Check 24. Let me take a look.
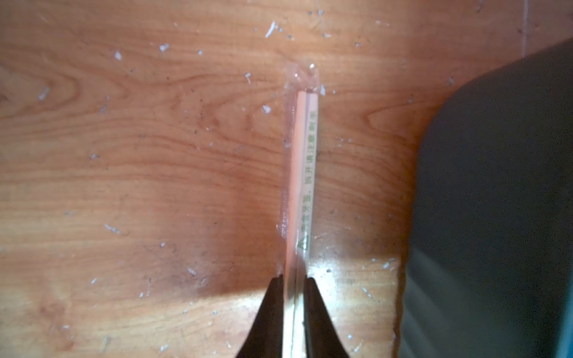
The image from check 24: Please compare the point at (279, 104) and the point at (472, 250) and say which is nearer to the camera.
the point at (472, 250)
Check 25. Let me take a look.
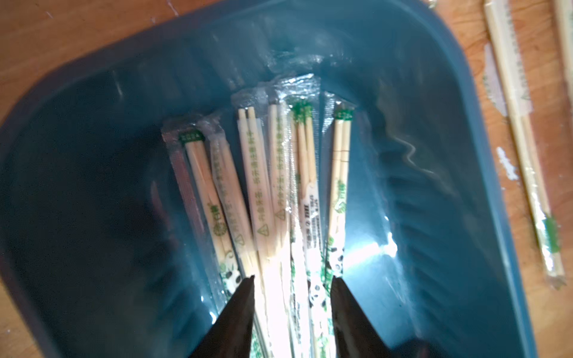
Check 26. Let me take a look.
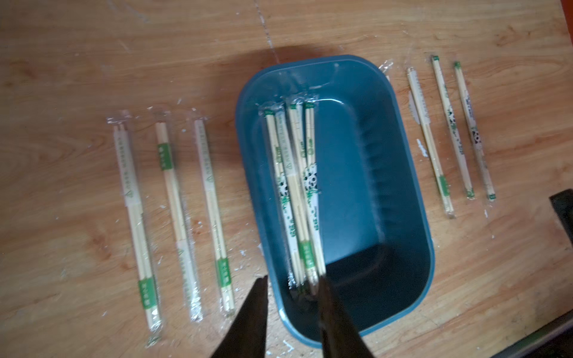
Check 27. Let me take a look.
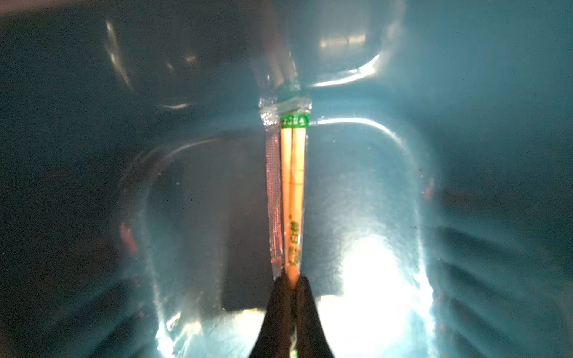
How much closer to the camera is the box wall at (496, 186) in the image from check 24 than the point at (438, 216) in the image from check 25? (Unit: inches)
1.7 inches
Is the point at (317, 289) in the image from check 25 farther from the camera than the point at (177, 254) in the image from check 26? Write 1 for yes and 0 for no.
0
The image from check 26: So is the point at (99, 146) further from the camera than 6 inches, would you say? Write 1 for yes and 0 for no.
1
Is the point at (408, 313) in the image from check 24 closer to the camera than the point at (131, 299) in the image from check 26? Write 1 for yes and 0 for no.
1
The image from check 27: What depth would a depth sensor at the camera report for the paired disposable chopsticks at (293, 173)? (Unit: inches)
3.3 inches
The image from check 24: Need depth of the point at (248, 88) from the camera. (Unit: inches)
3.6 inches
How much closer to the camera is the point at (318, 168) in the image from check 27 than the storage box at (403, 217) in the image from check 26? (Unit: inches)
5.7 inches
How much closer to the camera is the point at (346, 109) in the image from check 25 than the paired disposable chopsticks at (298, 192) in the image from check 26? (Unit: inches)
4.5 inches
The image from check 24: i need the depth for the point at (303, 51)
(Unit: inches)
3.6 inches
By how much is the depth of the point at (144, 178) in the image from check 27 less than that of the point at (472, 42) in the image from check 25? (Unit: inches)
1.7 inches
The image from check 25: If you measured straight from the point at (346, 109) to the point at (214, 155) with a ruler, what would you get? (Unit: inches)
3.2 inches
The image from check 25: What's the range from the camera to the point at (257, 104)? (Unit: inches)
4.5 inches
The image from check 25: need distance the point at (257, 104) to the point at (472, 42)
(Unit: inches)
5.8 inches
